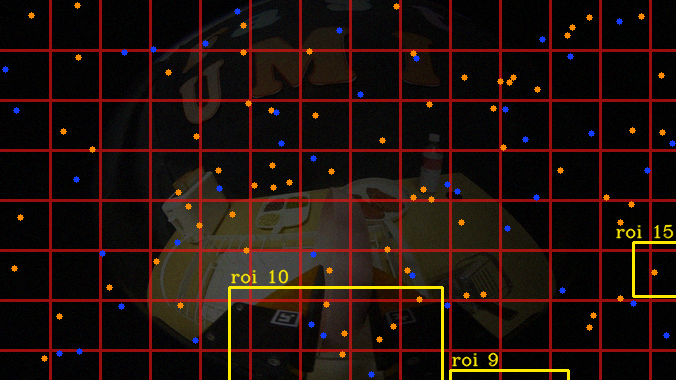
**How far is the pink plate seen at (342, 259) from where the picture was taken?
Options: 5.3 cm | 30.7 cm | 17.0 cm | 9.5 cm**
9.5 cm

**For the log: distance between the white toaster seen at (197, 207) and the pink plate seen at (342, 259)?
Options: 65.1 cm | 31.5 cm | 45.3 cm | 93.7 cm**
45.3 cm

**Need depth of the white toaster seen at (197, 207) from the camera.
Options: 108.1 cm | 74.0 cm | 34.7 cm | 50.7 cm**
34.7 cm

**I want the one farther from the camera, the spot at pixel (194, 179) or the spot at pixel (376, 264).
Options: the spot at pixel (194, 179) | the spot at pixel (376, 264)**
the spot at pixel (194, 179)

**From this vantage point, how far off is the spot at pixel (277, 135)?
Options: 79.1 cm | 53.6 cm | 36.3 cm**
53.6 cm

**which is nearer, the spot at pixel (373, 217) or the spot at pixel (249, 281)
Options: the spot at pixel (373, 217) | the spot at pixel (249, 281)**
the spot at pixel (249, 281)

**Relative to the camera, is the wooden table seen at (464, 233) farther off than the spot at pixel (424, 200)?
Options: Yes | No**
No

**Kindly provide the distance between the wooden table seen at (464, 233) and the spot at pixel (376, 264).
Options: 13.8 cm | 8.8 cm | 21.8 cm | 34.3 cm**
21.8 cm

